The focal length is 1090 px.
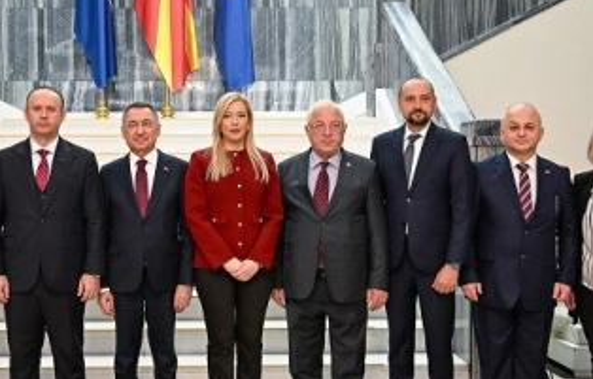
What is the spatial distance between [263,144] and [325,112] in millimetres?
3064

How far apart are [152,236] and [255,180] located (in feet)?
1.65

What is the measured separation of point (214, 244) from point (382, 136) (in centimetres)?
92

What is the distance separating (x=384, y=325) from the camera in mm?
5695

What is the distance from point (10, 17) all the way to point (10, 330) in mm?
5666

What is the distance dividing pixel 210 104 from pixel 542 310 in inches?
219

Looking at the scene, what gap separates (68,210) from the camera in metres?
4.55

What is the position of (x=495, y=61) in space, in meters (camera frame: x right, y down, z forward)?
(1.52, -0.98, 8.49)

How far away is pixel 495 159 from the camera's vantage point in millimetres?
4738

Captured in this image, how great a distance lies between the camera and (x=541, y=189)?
472cm

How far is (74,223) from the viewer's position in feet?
15.0

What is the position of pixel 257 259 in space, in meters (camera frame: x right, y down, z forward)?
(-0.16, 0.29, 4.52)

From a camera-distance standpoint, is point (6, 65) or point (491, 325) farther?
point (6, 65)

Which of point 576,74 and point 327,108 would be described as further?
point 576,74

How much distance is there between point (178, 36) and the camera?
8947 millimetres

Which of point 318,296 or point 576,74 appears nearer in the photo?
point 318,296

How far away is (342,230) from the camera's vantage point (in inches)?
181

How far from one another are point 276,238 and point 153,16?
4.78 m

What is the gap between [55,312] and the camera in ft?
15.0

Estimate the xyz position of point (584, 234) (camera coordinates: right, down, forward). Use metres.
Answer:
(1.23, 0.19, 4.74)

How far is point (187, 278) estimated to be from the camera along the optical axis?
4591 mm
